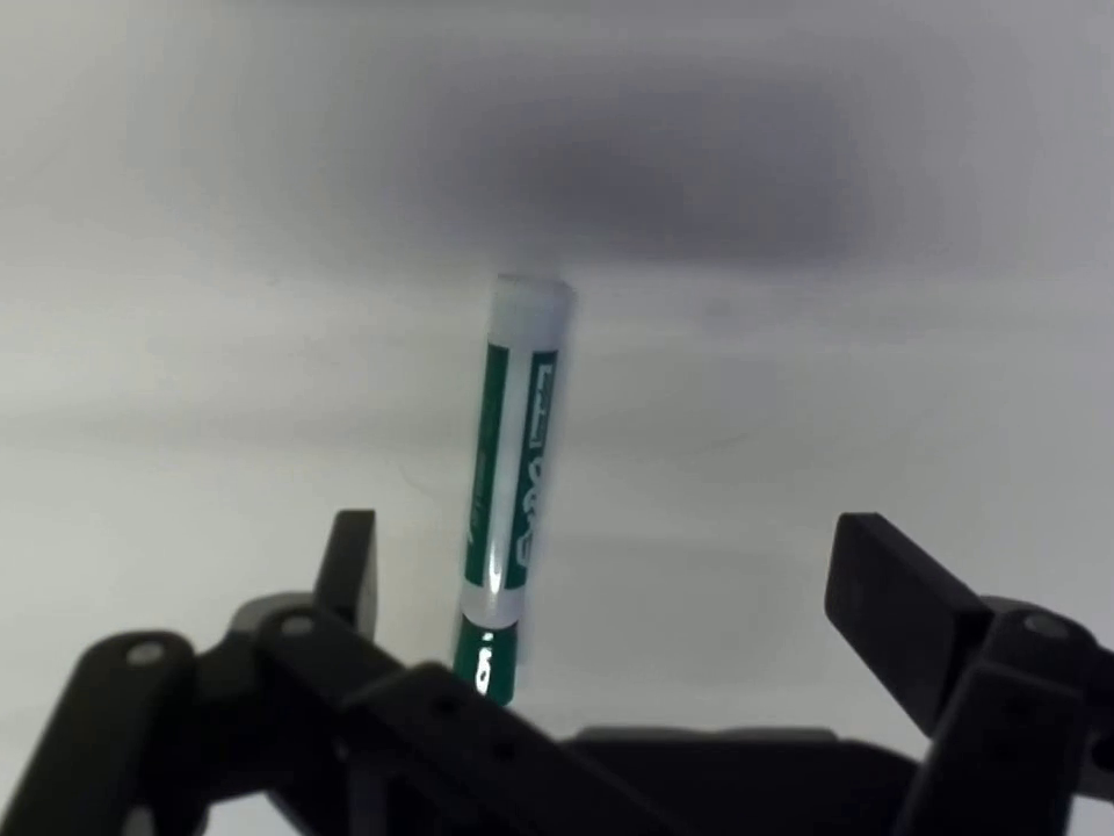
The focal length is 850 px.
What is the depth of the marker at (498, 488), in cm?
24.6
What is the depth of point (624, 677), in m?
0.260
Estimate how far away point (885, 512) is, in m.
0.247
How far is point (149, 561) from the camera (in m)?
0.242
